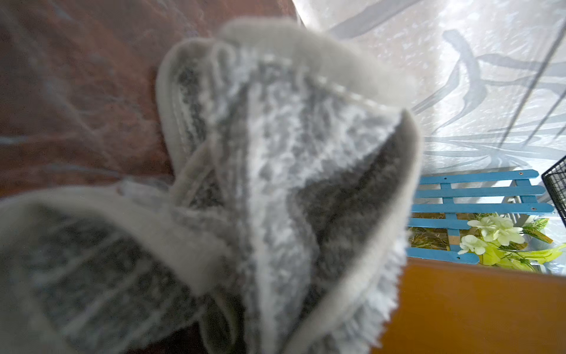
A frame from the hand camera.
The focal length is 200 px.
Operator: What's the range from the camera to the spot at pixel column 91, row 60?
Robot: approx. 61 millimeters
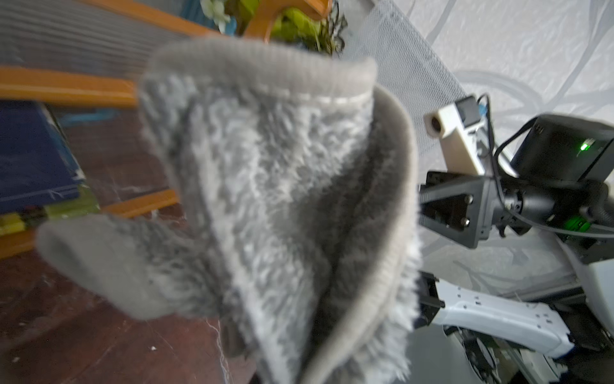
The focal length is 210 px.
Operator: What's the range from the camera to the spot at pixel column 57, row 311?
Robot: approx. 206 millimeters
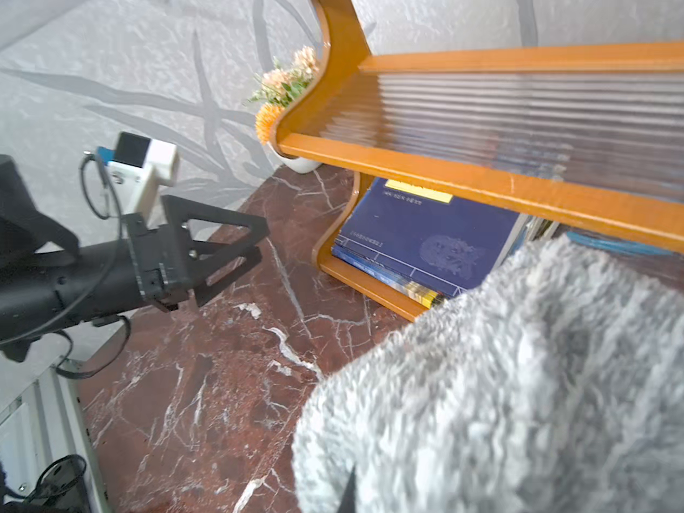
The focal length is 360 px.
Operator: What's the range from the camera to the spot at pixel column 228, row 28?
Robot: approx. 655 millimeters
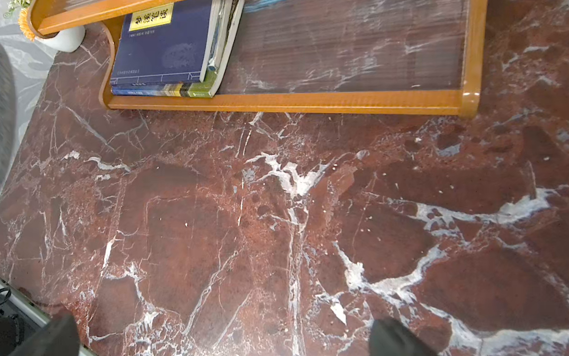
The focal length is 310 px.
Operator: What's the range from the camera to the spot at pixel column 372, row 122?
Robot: approx. 333 millimeters
